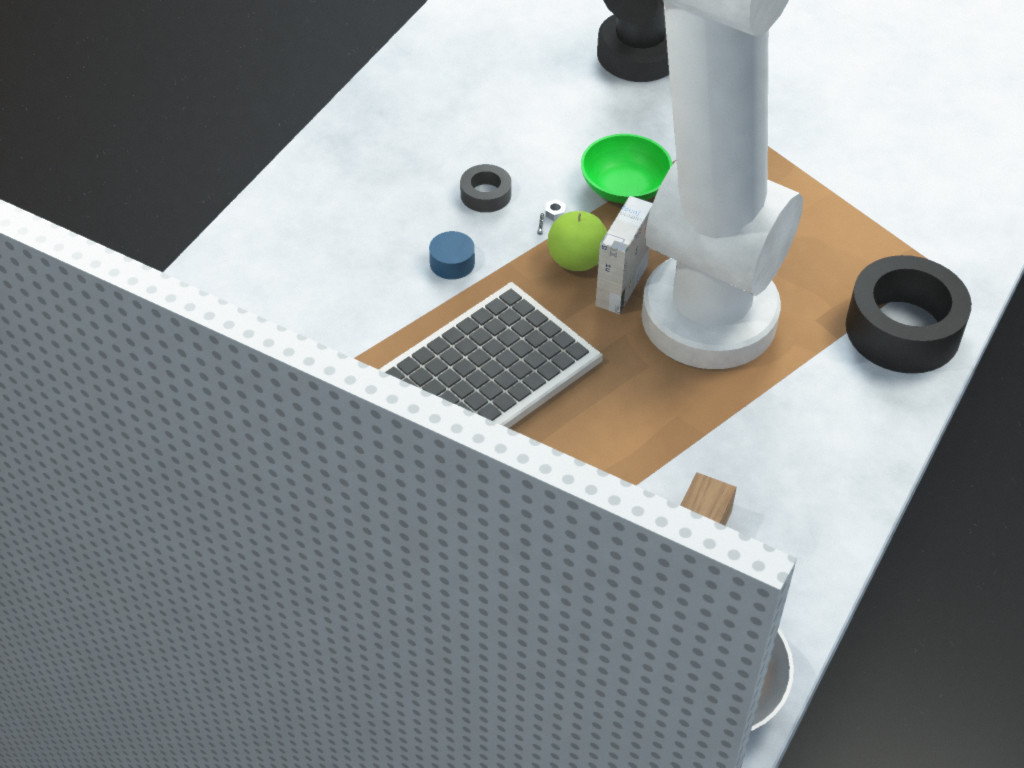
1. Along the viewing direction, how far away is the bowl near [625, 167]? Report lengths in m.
1.74 m
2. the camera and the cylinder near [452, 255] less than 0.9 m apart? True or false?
false
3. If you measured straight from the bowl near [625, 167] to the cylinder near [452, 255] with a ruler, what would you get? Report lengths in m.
0.24 m
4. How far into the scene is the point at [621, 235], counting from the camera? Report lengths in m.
1.55 m
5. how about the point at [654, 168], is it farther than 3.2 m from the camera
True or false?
false
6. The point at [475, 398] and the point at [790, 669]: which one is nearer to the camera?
the point at [790, 669]
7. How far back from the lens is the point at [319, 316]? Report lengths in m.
1.60 m
